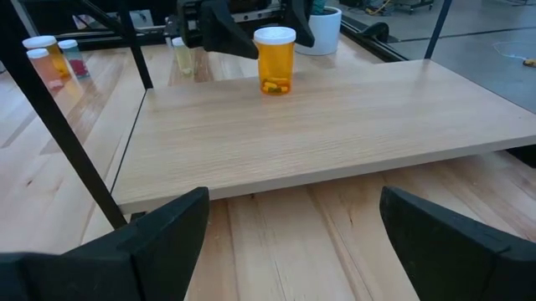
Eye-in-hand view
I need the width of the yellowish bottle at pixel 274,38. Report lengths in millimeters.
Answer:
roughly 41 mm
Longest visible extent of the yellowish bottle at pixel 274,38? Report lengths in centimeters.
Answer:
roughly 7.9 cm
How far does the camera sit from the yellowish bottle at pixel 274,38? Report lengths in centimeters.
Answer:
roughly 30.5 cm
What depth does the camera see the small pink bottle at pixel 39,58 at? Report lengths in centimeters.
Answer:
roughly 43.4 cm
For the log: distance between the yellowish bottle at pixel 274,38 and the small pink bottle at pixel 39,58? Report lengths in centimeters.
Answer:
roughly 40.0 cm
